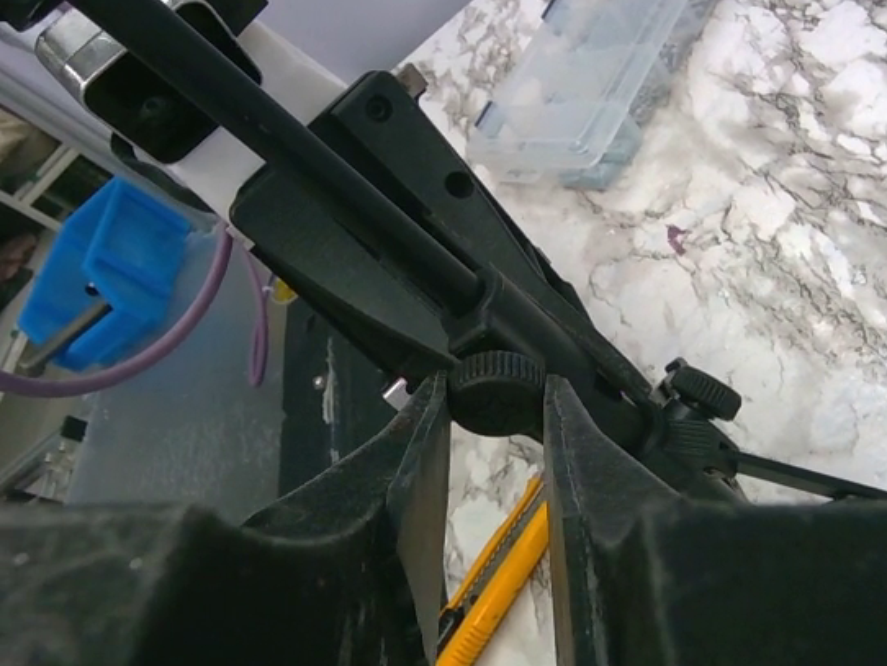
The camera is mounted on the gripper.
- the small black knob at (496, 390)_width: 2.0 cm
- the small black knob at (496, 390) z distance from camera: 13.4 cm
